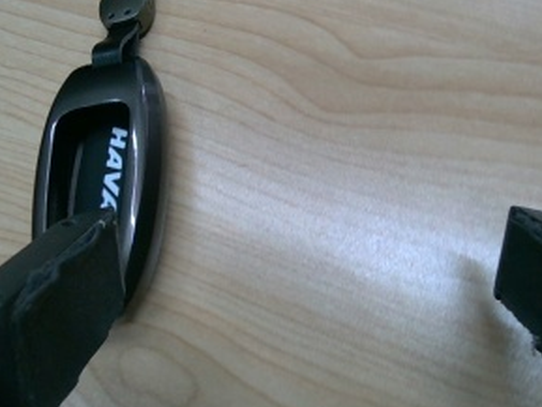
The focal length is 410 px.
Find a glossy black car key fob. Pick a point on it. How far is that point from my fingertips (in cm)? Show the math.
Where the fingertips would meet: at (305, 222), depth ~ 11.2 cm
Glossy black car key fob: at (100, 169), depth ~ 13.0 cm
Ahead = object depth - fingertip depth = 13.0 - 11.2 = 1.8 cm
Right of the fingertips ~ -6.4 cm
Down from the fingertips ~ -1.6 cm
Straight-line distance = sqrt(ahead**2 + right**2 + down**2) = sqrt(1.8**2 + (-6.4)**2 + (-1.6)**2) = 6.8 cm
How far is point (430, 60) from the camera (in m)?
0.138
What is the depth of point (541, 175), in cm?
11.7
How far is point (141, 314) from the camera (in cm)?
12.0
